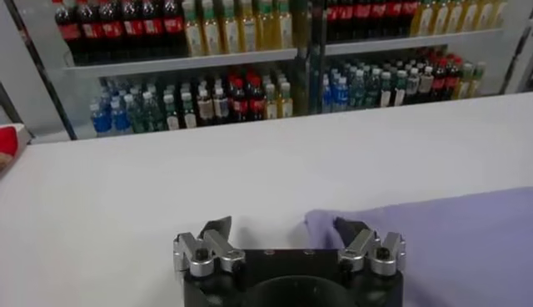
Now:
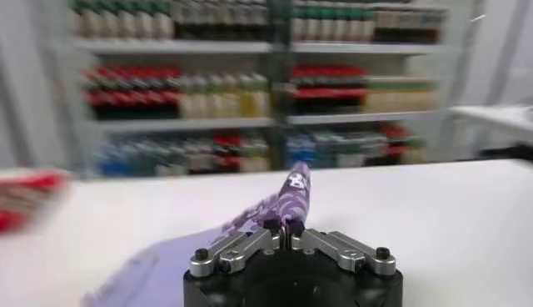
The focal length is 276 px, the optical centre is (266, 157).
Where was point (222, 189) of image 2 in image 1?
[278, 142]
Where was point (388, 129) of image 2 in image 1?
[439, 56]
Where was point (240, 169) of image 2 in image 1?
[260, 116]
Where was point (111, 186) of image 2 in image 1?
[96, 146]
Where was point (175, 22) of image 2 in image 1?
out of view
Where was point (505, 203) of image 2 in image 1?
out of view
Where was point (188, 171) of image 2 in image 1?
[196, 121]
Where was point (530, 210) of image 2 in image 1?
out of view
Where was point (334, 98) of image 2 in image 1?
[375, 19]
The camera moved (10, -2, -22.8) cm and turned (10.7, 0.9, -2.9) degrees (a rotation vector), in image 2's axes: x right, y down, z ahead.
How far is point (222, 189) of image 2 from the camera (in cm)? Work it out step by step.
In image 1: (278, 142)
Lens distortion: small
Corrected for the turn = (278, 142) rotated by (-10.7, -0.9, 2.9) degrees = (273, 194)
Shift in x = 273 − 222 = 51 px
Pixels from centre = 273 − 266 = 7 px
Depth = (focal length × move right − pixels from centre × move ahead) / shift = (276 × 10 − 7 × (-22.8)) / 51 = (2760 − (-159.6)) / 51 = 2919.6 / 51 = 57.2 cm
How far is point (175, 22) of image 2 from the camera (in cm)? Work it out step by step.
In image 1: out of view, so can't triangulate
Depth by eye ≈ 120.8 cm
